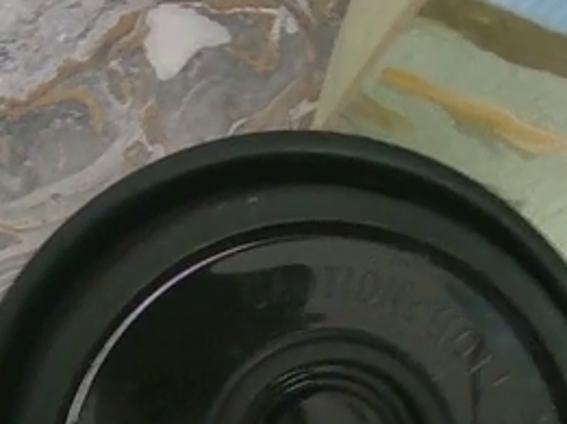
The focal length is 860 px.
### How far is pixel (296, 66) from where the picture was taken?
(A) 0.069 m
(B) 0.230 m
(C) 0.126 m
(B)

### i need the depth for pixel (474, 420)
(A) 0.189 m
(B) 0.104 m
(B)

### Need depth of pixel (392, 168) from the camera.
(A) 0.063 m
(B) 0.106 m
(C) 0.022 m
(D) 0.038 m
(B)

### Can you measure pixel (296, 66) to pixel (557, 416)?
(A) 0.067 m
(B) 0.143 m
(B)

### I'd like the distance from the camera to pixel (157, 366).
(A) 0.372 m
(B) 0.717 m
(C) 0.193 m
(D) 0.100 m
(D)

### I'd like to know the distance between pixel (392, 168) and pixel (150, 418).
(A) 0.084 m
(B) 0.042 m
(B)

